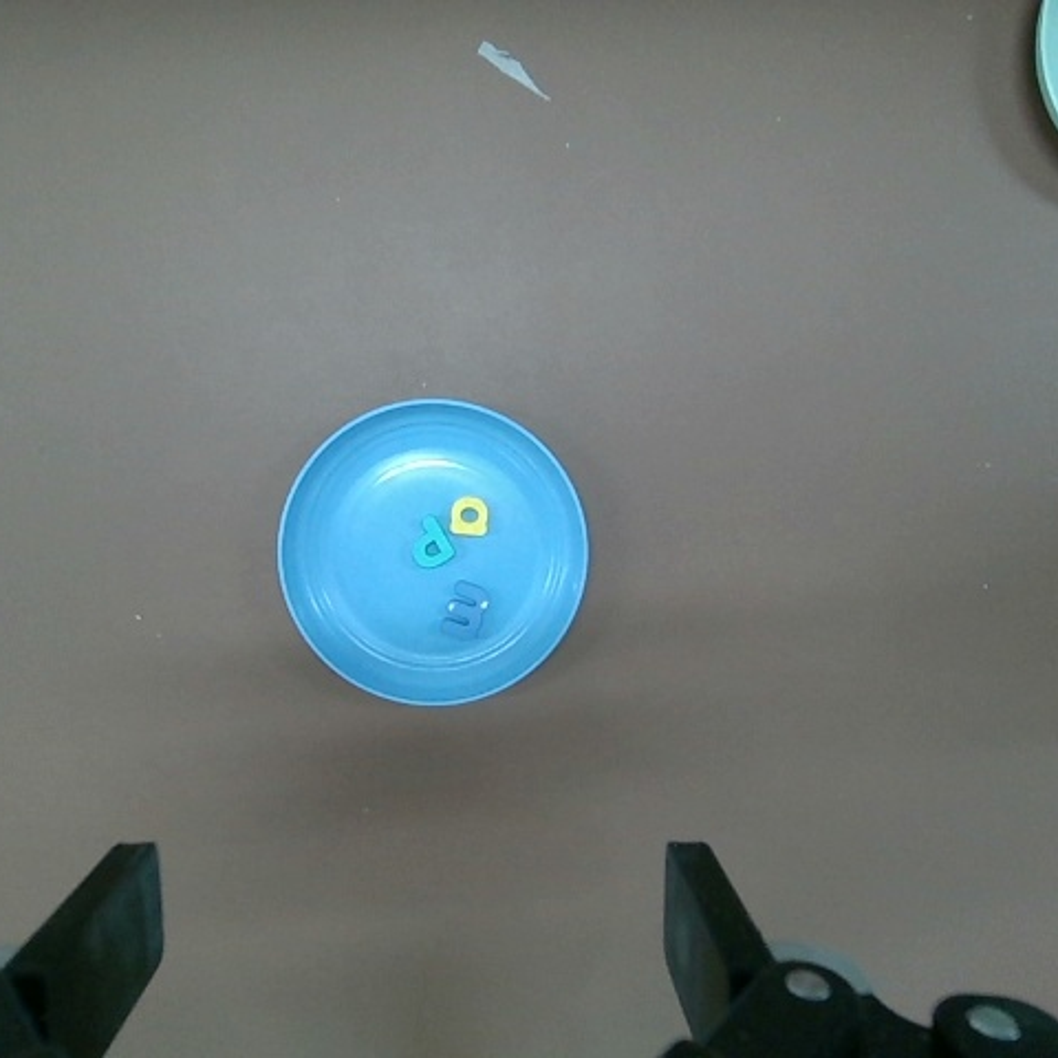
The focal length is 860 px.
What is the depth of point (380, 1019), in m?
0.604
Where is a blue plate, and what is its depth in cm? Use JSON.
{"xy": [430, 607], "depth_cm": 56.8}
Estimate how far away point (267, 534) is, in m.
0.566
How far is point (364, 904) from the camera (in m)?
0.595
